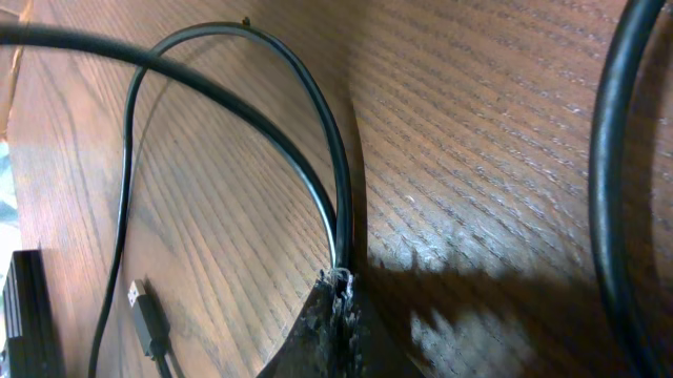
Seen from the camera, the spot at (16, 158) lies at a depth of 488 mm.
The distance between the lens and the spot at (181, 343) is 161 mm.
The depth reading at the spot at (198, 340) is 152 mm.
